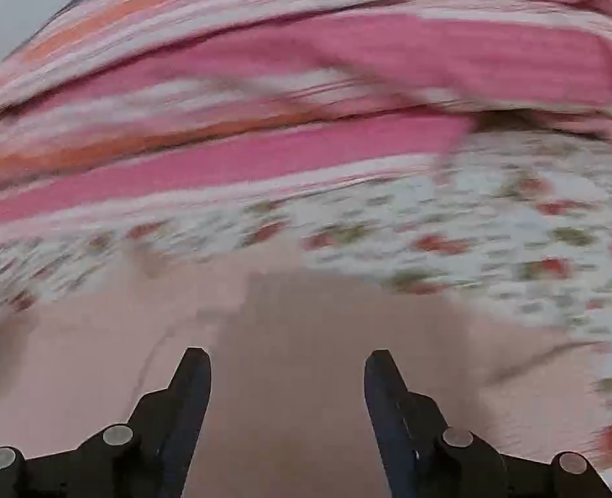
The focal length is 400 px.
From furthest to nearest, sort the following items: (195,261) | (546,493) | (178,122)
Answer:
(178,122) > (195,261) > (546,493)

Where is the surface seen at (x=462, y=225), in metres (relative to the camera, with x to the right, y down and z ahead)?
(0.109, -0.016, 0.266)

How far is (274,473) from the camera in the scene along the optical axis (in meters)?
0.151

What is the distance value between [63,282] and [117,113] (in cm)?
18.7

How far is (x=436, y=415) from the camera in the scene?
86mm

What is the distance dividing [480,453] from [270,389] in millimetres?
128

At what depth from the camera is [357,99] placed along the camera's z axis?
1.142 feet

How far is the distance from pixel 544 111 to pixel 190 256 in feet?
1.145

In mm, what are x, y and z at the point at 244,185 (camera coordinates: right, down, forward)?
(-55, -57, 356)

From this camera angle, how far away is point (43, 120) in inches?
15.64

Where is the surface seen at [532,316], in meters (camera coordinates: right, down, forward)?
(0.124, 0.036, 0.193)

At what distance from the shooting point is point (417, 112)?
35.5 centimetres

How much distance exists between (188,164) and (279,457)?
1.028ft

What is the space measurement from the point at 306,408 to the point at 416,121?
0.278 meters

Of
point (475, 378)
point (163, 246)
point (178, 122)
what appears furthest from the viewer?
point (178, 122)

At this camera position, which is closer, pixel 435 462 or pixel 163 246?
pixel 435 462

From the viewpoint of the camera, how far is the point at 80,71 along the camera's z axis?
357mm

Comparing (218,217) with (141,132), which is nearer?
(218,217)

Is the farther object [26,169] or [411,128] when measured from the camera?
[26,169]

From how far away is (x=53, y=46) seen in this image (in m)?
0.371

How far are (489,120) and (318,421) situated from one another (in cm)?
35.1

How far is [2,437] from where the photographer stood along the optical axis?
179 mm

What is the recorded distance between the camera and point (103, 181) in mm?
419
